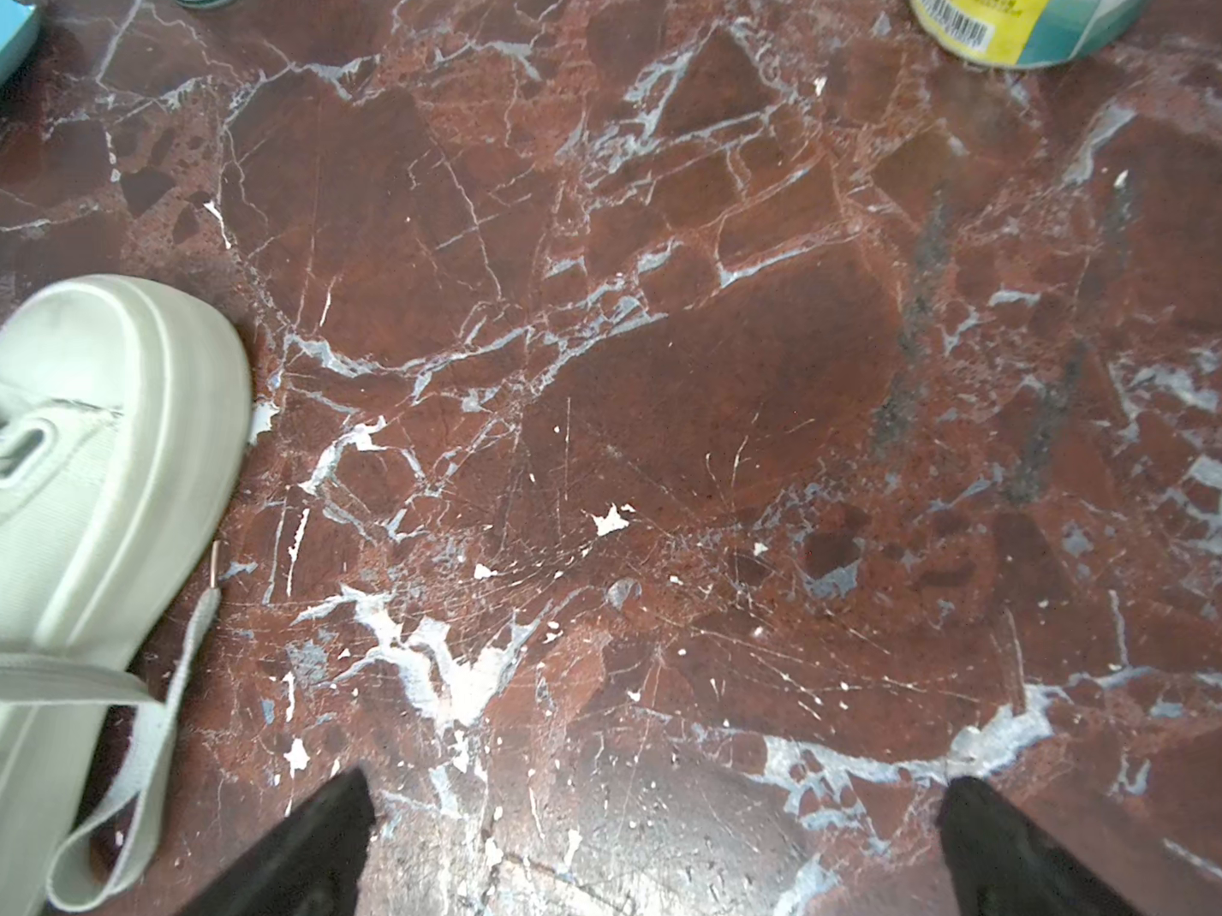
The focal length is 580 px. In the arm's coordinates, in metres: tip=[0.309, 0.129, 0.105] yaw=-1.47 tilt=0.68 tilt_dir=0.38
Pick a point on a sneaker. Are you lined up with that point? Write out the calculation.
Sneaker: pixel (26, 546)
Going straight down, the gripper lands at: (706, 692)
Error right in the image: about -0.236 m
Error up in the image: about 0.047 m
Image right, in the arm's axes = (cos(yaw), sin(yaw)) = (cos(-1.47), sin(-1.47)) = (0.101, -0.995)
Image up, in the arm's axes = (-sin(yaw), cos(yaw)) = (0.995, 0.101)
Move = error right * image right + error up * image up = -0.236 * (0.101, -0.995) + 0.047 * (0.995, 0.101) = (0.023, 0.240) m
Goal = tip + move = (0.309, 0.129) + (0.023, 0.240) = (0.332, 0.369) m
Length of the move = sqrt(0.023^2 + 0.240^2) = 0.241 m
Lined up (within 0.02 m)? 0.241 >= 0.02, so no
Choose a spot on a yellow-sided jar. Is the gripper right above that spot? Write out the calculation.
Yellow-sided jar: pixel (1013, 8)
Going straight down, the gripper lands at: (706, 692)
Error right in the image: about 0.102 m
Error up in the image: about 0.195 m
Image right, in the arm's axes = (cos(yaw), sin(yaw)) = (cos(-1.47), sin(-1.47)) = (0.101, -0.995)
Image up, in the arm's axes = (-sin(yaw), cos(yaw)) = (0.995, 0.101)
Move = error right * image right + error up * image up = 0.102 * (0.101, -0.995) + 0.195 * (0.995, 0.101) = (0.204, -0.082) m
Goal = tip + move = (0.309, 0.129) + (0.204, -0.082) = (0.513, 0.047) m
Length of the move = sqrt(0.204^2 + (-0.082)^2) = 0.220 m
Lined up (within 0.02 m)? 0.220 >= 0.02, so no
